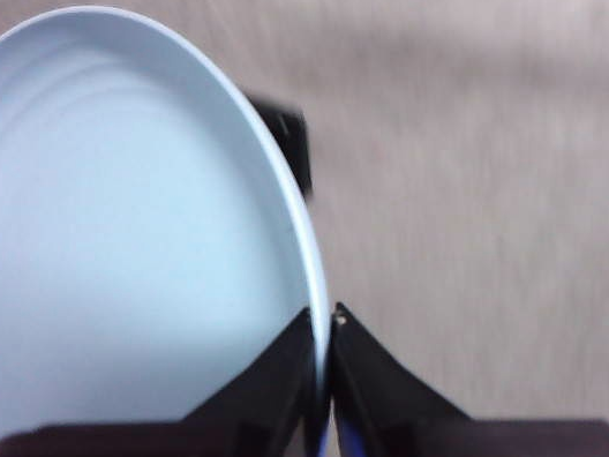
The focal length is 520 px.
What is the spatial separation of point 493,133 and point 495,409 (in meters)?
0.26

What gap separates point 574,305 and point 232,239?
0.30m

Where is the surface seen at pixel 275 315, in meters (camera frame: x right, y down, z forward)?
(-0.008, 0.024, 0.148)

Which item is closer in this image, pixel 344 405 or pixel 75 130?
pixel 344 405

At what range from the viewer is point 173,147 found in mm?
166

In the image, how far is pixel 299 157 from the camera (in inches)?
16.13

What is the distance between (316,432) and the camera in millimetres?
111

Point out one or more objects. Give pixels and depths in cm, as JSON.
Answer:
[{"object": "blue plate", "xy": [121, 227], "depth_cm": 17.7}]

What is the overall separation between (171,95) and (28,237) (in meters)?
0.08

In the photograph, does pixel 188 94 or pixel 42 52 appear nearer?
pixel 188 94

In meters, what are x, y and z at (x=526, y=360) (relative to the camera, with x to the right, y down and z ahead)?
(0.146, 0.087, 0.343)

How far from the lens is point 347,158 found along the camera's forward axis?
474 mm

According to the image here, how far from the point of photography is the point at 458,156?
18.18 inches

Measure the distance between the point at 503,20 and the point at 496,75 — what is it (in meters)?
0.10

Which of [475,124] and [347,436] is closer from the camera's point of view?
[347,436]

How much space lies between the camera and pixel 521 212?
41.6 cm

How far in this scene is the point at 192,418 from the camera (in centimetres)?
8.0

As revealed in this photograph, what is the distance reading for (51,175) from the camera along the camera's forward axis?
193mm
